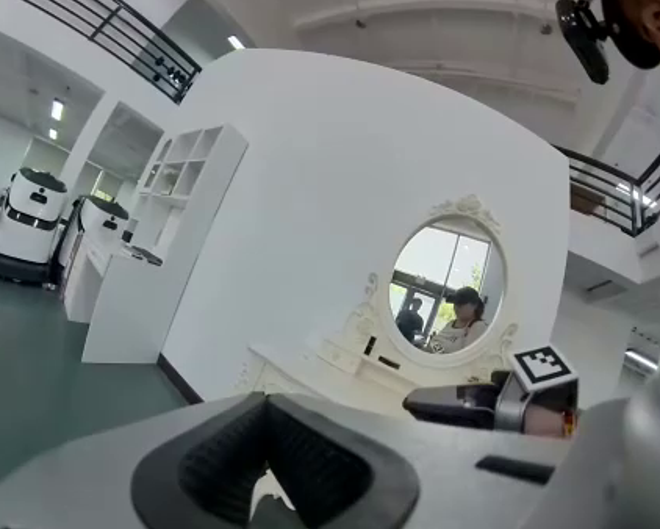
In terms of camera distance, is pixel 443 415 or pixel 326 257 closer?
pixel 443 415

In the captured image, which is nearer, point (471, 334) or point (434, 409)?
point (434, 409)

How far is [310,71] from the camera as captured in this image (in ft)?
5.58

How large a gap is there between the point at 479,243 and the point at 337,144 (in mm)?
921

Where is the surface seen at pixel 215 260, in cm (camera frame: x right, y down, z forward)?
(-77.1, -3.5, 146.8)

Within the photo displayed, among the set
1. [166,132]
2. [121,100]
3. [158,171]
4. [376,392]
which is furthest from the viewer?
[166,132]

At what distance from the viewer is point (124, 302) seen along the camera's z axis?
1.10 m

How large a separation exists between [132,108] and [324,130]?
2.91m

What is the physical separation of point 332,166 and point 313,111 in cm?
56.0

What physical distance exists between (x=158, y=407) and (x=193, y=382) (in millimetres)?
282

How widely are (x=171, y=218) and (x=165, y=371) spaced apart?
1.37 metres

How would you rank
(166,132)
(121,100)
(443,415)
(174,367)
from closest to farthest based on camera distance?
(443,415) < (174,367) < (121,100) < (166,132)

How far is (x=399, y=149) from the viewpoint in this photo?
1.20 m

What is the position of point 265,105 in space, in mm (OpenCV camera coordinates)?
(-485, -1377, 1781)

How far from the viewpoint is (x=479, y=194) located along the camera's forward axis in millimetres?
1004

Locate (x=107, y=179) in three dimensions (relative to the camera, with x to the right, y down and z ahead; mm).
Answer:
(-4138, -1792, 3136)

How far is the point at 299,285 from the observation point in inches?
46.41

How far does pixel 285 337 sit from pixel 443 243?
844mm

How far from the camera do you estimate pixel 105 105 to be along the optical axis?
71.38 inches

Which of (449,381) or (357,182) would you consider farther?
(357,182)

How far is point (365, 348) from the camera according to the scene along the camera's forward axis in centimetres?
89.5

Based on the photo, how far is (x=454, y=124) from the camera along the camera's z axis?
44.88 inches

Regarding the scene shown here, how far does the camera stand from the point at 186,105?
260.7cm
